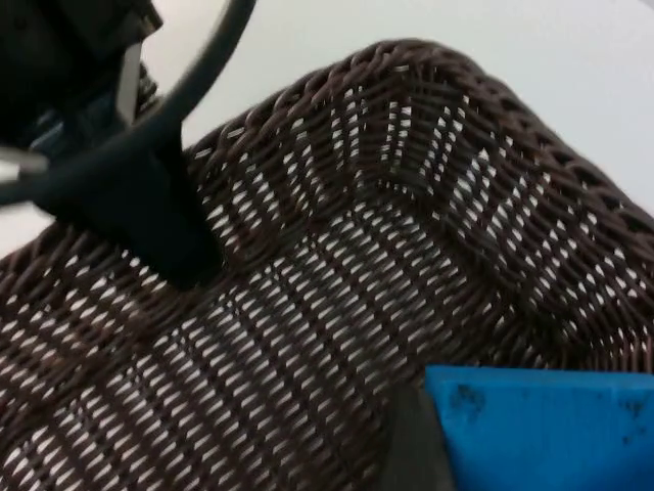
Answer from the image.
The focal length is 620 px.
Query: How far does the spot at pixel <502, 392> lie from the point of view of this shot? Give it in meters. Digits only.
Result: 0.103
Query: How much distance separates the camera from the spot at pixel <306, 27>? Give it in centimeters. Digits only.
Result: 54.4
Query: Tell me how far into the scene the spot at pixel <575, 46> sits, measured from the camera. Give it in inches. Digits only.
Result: 21.0
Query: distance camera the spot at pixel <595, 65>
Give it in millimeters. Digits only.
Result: 522
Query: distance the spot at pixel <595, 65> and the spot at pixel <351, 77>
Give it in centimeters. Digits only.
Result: 32.6
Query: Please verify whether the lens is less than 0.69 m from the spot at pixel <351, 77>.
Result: yes
